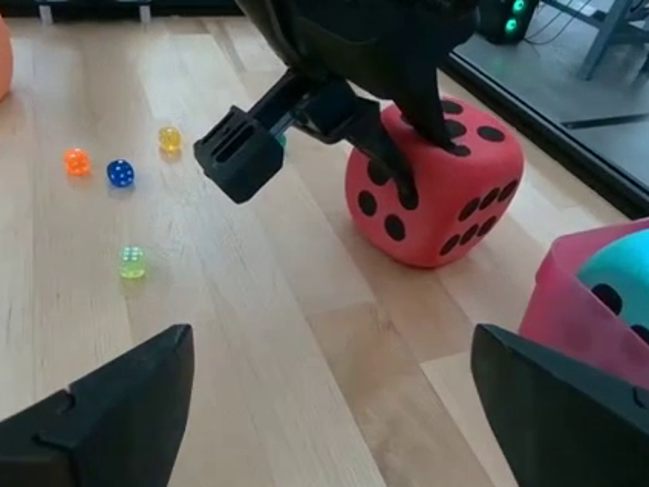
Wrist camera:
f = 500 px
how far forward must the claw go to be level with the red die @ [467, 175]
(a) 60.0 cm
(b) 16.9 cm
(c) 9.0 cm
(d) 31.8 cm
(b)
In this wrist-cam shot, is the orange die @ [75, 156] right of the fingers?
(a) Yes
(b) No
(b)
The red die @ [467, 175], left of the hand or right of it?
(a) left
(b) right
(b)
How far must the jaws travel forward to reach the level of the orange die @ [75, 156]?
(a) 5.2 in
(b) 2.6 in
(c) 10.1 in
(c)
